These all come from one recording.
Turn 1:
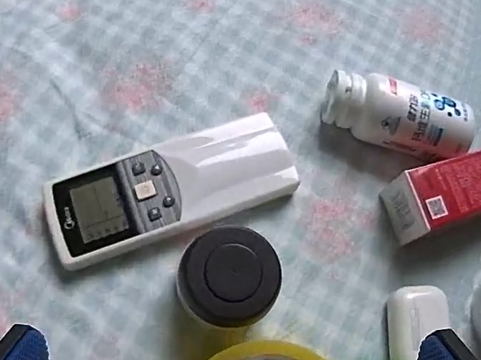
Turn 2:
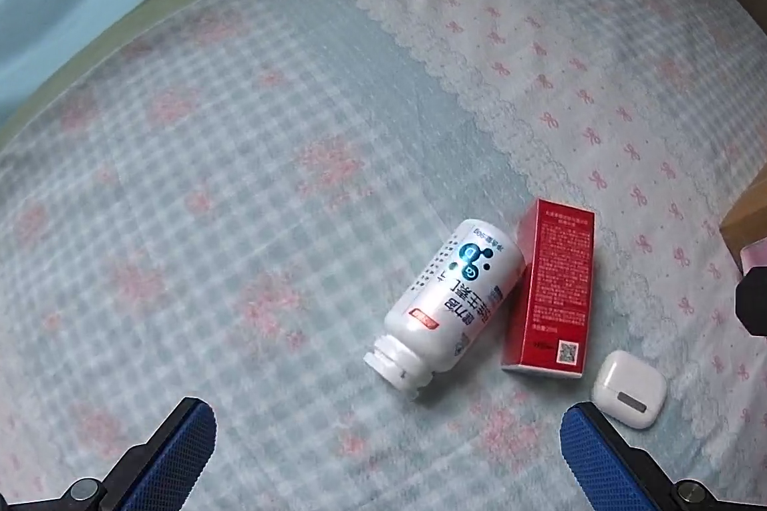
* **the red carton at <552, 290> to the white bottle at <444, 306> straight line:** 67 mm
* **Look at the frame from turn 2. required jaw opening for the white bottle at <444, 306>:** 48 mm
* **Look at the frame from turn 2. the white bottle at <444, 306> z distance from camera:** 220 mm
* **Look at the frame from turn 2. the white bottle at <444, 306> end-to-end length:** 106 mm
